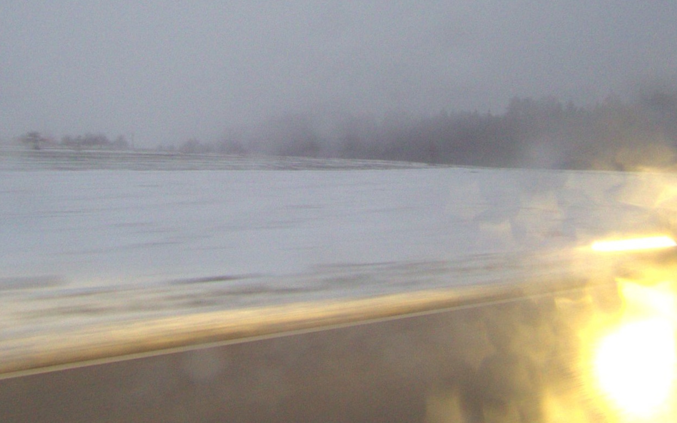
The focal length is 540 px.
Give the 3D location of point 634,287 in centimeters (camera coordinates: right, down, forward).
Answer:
(396, 96, 796)

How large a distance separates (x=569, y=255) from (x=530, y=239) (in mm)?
1116

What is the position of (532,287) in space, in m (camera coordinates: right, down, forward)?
(2.65, 0.99, 7.95)

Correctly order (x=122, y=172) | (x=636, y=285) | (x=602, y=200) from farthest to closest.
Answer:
(x=122, y=172) > (x=602, y=200) > (x=636, y=285)

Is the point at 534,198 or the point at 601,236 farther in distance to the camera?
the point at 534,198

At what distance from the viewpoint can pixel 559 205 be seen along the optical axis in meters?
20.3

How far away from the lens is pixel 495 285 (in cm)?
775

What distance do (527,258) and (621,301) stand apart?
5.09 metres

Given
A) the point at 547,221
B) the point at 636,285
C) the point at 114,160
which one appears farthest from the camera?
the point at 114,160

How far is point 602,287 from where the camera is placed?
26.2ft

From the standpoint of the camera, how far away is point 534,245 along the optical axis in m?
13.5

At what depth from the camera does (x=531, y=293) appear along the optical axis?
24.6ft

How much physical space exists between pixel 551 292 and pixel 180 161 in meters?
41.0

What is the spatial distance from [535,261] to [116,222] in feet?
29.4

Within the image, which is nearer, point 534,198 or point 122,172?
point 534,198

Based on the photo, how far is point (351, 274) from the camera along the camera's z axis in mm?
9545

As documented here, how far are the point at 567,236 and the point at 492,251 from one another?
12.7 feet

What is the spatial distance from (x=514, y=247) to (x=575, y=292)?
5175 millimetres

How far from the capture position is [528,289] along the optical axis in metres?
7.90

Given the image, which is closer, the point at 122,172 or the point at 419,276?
the point at 419,276

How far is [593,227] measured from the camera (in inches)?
648

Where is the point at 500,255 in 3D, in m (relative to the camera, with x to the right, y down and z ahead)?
(3.37, 0.87, 12.03)

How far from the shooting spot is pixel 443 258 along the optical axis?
11113mm
